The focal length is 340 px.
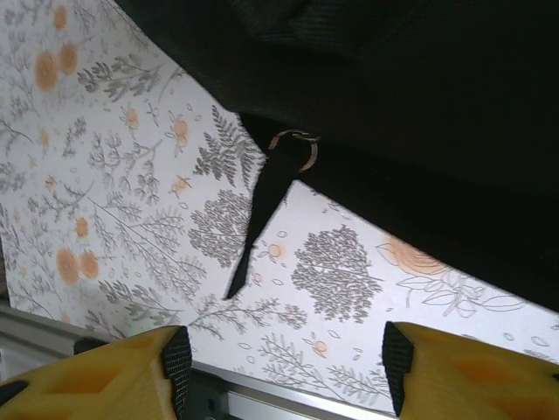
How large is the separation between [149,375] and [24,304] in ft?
1.549

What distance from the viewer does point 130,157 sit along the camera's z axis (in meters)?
0.299

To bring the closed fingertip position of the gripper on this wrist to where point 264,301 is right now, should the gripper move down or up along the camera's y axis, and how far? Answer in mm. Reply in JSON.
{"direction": "down", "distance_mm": 31}

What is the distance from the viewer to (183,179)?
0.272 metres

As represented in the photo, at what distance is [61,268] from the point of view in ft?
1.224

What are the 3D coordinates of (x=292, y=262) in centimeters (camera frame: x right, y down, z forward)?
(0.7, 3.6, 23.5)

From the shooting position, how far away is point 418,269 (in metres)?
0.196

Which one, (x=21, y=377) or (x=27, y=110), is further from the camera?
(x=27, y=110)

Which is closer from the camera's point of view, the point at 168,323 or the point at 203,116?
the point at 203,116

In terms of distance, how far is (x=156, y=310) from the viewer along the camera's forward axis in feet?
1.005

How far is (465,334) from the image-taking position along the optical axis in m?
0.188

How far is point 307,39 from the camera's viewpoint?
8.1 cm

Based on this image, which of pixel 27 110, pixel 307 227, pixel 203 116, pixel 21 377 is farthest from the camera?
pixel 27 110

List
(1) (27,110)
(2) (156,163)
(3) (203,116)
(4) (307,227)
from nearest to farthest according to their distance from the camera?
(4) (307,227)
(3) (203,116)
(2) (156,163)
(1) (27,110)

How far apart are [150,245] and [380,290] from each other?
0.199 meters

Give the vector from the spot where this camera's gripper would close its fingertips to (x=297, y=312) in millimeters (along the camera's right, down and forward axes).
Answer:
(9, 36, 144)

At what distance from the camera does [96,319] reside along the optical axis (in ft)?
1.159

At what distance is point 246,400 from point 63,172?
0.938 feet

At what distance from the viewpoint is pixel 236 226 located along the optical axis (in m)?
0.253

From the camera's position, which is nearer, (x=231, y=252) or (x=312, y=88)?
(x=312, y=88)

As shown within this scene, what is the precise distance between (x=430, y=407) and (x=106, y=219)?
12.82 inches

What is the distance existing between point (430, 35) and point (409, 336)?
0.071 meters

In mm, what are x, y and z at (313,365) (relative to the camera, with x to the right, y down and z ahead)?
(22, 108, 237)

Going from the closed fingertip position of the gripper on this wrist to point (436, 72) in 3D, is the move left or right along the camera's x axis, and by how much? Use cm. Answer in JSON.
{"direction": "right", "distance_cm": 3.5}

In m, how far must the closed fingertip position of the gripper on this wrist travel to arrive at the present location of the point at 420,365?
0.036

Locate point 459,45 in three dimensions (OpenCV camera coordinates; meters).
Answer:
(0.041, -0.038, 0.079)
